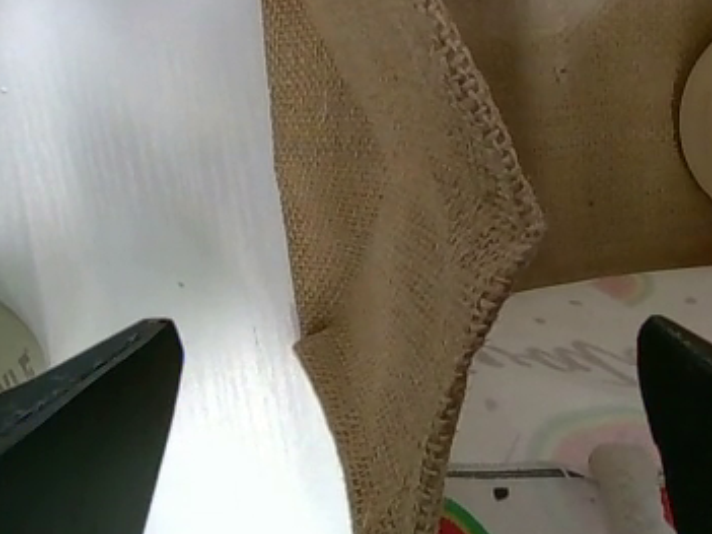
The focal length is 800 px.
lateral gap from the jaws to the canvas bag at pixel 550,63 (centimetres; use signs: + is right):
5.1
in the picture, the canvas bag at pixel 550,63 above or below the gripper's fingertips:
above
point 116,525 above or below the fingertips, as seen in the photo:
below
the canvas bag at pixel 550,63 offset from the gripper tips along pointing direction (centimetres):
13.9
